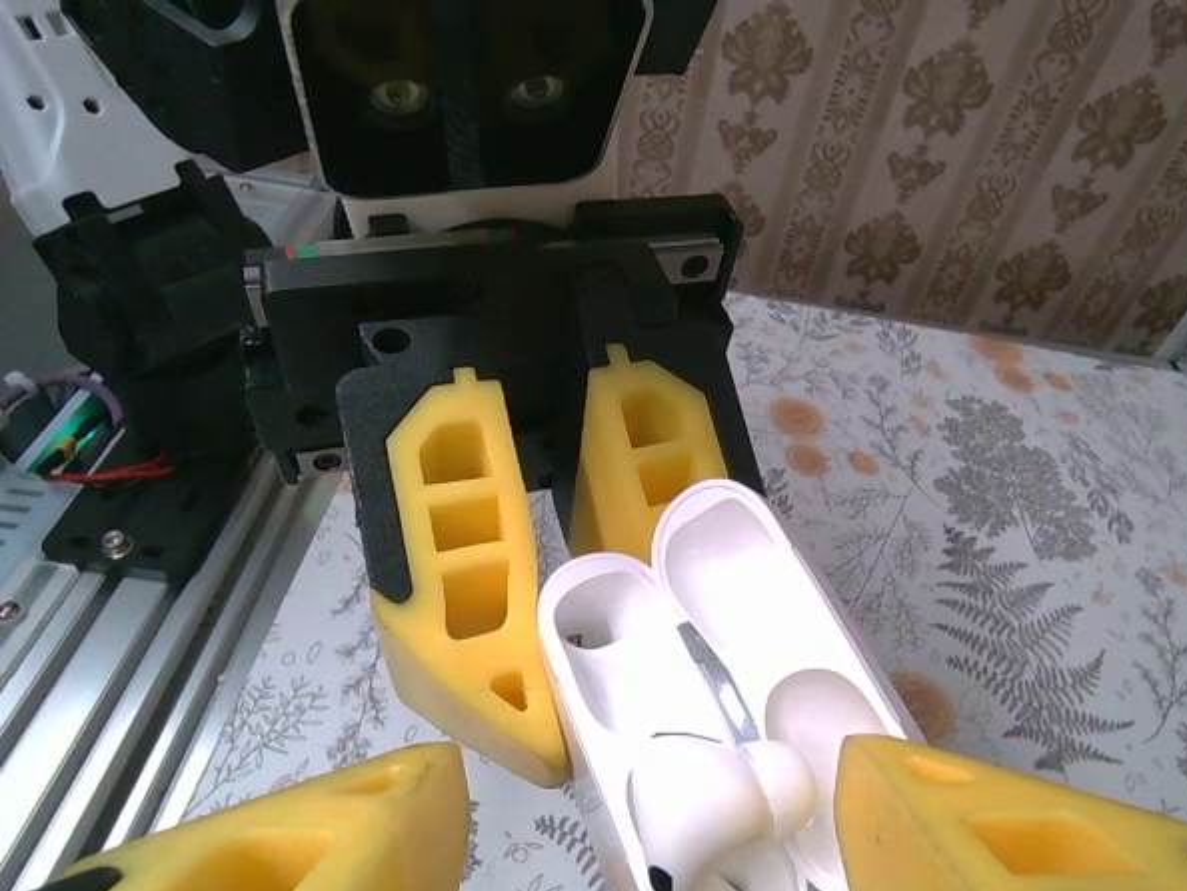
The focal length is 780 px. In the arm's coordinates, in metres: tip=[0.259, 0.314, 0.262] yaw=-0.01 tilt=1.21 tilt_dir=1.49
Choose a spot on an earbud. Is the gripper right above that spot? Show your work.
Earbud: at (730, 810)
Going straight down, the gripper lands at: (655, 776)
Error right in the image ≈ 0.008 m
Error up in the image ≈ -0.005 m
Image right, in the arm's axes = (cos(yaw), sin(yaw)) = (cos(-0.01), sin(-0.01)) = (1.000, -0.010)
Image up, in the arm's axes = (-sin(yaw), cos(yaw)) = (0.010, 1.000)
Move = error right × image right + error up × image up = 0.008 × (1.000, -0.010) + (-0.005) × (0.010, 1.000) = (0.008, -0.005) m
New position = tip + move = (0.259, 0.314) + (0.008, -0.005) = (0.267, 0.309) m
Distance to move = √(0.008² + (-0.005)²) = 0.009 m
Lined up (within 0.02 m)? 0.009 < 0.02, so yes
